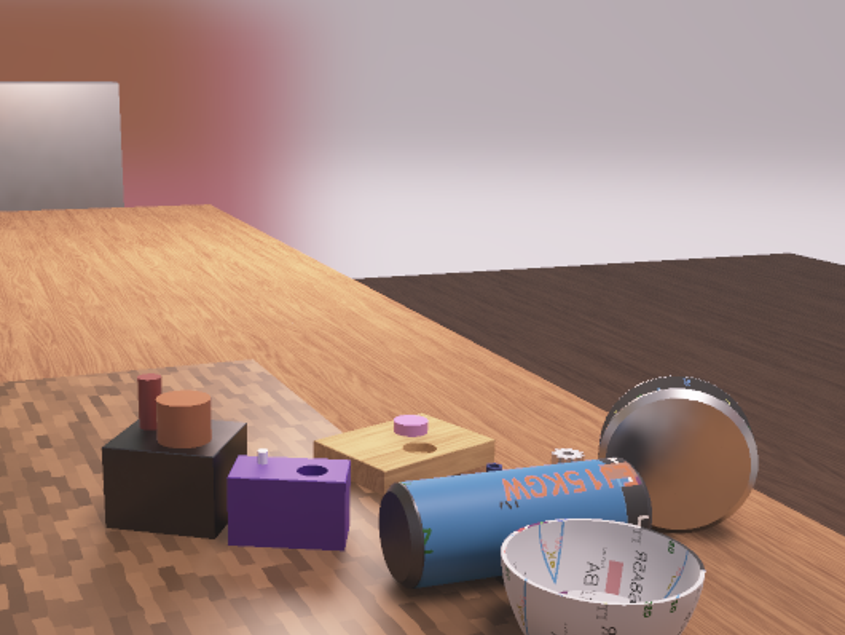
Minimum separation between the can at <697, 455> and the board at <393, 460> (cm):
9.0
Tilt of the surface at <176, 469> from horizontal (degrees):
90
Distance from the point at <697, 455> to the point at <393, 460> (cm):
18.1
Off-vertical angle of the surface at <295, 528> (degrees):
0
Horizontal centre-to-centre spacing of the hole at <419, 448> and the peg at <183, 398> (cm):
16.0
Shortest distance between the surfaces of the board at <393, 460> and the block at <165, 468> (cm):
6.8
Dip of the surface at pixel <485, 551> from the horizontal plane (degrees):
86
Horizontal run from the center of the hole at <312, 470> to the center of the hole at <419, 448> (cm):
12.3
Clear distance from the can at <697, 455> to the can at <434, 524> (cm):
1.1
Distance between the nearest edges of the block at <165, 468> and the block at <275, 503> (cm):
0.5
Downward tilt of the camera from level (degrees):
13
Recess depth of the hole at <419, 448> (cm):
0.7
